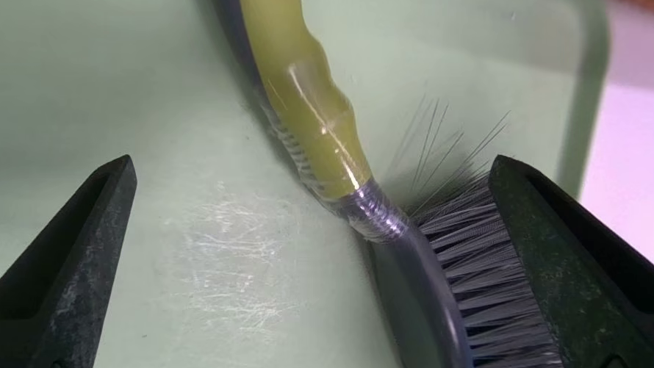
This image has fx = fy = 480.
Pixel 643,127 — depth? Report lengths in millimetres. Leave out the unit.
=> 312
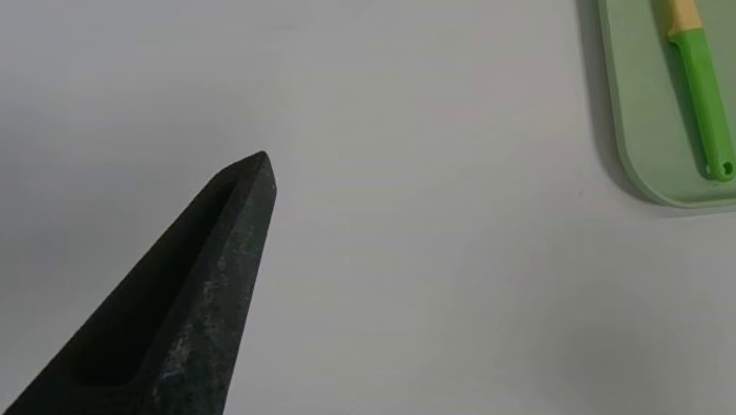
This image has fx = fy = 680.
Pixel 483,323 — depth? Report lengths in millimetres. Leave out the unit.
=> 300
